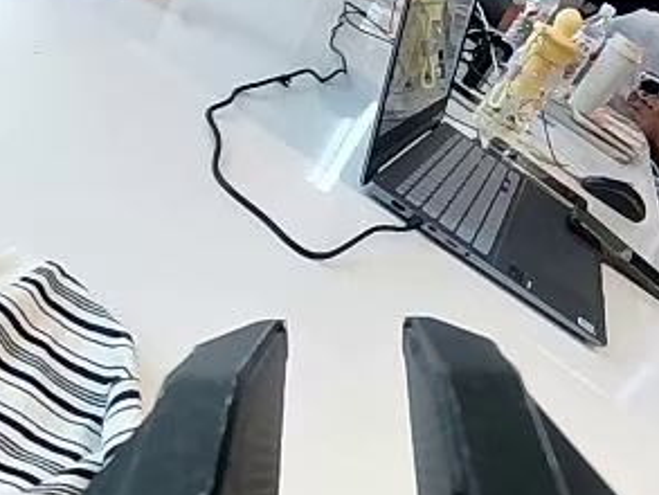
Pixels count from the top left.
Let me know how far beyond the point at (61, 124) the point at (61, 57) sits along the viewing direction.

roughly 6.8 centimetres

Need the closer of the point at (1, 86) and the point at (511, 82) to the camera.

the point at (1, 86)

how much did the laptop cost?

can't tell from the photo

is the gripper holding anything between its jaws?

no, it's empty

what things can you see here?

there's a laptop with a black cable, a striped cloth, a dark mouse, a yellow object and some clutter on a white table, plus the gripper's jaws.

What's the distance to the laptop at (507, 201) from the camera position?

roughly 72.3 centimetres

